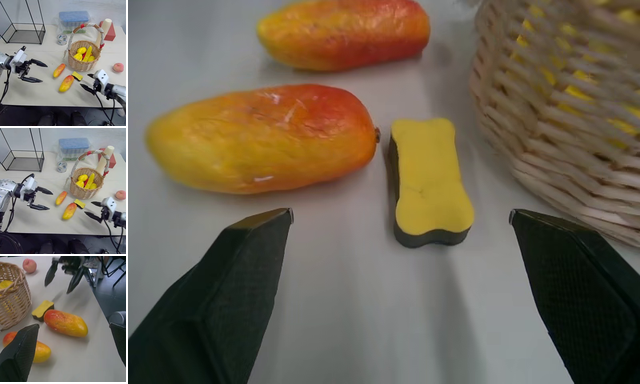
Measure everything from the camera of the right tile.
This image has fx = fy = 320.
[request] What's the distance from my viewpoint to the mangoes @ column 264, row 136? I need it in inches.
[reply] 5.7 in
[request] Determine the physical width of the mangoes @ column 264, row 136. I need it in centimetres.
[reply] 5.0 cm
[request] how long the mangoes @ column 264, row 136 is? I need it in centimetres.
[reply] 10.6 cm
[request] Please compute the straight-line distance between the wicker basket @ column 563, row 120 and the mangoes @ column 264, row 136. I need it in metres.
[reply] 0.134 m
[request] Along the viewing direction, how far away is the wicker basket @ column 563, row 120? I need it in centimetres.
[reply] 13.8 cm
